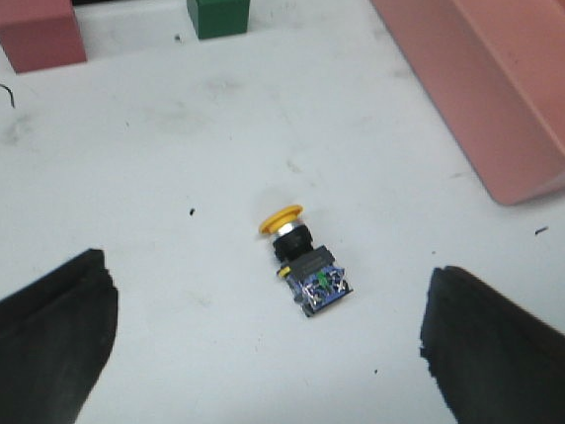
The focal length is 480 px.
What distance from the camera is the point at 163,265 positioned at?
35.8cm

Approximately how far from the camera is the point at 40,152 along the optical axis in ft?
1.251

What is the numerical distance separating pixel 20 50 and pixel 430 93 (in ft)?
1.167

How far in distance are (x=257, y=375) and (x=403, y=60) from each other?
1.063 feet

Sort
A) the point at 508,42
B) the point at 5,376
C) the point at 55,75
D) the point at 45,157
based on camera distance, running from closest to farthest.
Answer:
the point at 5,376
the point at 45,157
the point at 55,75
the point at 508,42

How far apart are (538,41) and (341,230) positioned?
12.63 inches

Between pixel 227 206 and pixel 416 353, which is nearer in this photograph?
pixel 416 353

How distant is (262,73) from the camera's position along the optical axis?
445 mm

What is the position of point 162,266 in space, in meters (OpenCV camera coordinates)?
(-0.088, 0.039, 0.357)

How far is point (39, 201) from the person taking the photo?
1.196 ft

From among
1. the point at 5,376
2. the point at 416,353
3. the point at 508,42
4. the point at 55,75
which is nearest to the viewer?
the point at 5,376

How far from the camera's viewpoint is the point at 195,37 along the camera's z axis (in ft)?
1.484

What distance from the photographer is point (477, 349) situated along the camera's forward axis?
0.091 m

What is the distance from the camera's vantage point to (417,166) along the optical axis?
1.392ft

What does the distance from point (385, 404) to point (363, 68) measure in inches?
11.66

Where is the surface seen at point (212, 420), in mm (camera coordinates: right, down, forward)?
(-45, 133, 321)

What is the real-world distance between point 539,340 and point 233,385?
28.0 cm

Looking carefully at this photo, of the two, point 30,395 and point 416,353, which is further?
point 416,353

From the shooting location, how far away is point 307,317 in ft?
1.173

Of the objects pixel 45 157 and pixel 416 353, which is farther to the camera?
pixel 45 157

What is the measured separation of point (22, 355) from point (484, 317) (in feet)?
0.251

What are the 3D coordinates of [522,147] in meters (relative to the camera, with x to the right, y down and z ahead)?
(0.179, -0.048, 0.362)

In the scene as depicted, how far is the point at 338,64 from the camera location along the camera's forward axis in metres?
0.461
